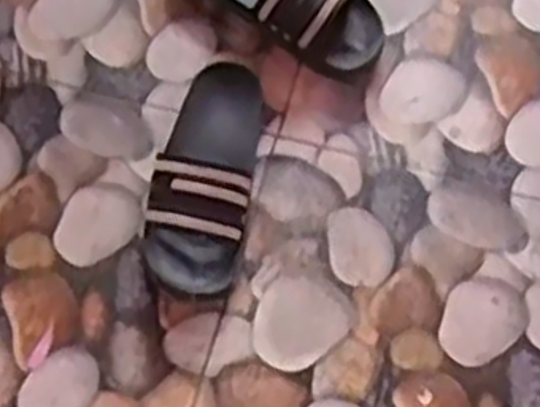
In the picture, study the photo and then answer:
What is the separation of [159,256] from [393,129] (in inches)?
11.30

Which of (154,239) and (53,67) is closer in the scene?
(154,239)

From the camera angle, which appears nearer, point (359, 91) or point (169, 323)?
point (169, 323)

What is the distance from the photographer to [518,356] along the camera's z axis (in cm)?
103.7

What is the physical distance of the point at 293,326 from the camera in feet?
3.487

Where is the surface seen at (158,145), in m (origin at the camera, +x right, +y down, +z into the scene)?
(-0.117, -0.060, 1.147)

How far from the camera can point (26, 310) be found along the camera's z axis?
106.3 centimetres

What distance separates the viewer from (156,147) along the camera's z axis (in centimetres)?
114.7

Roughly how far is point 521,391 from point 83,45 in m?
0.590

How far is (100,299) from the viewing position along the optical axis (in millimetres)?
1073

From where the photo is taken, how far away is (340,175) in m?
1.139

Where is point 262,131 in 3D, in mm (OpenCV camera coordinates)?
(-7, -76, 1159)

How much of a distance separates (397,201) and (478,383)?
205mm

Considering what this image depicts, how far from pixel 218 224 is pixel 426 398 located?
26.1 cm

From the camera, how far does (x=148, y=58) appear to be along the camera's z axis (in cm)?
118.9

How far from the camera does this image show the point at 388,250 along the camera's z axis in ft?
3.573

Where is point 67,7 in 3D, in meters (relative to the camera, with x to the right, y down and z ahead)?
(-0.222, -0.214, 1.210)

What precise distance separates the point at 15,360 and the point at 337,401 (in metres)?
0.312

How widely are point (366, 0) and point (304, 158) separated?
0.194m

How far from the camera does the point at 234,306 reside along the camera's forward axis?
1.061m
